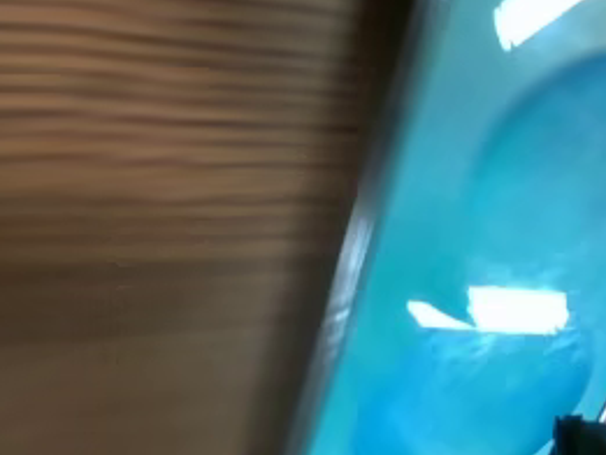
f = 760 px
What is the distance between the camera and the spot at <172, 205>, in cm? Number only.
10.8
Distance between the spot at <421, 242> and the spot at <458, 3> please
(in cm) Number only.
3.7
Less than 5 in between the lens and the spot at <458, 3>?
Yes
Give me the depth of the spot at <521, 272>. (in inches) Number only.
5.1
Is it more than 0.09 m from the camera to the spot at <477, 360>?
Yes
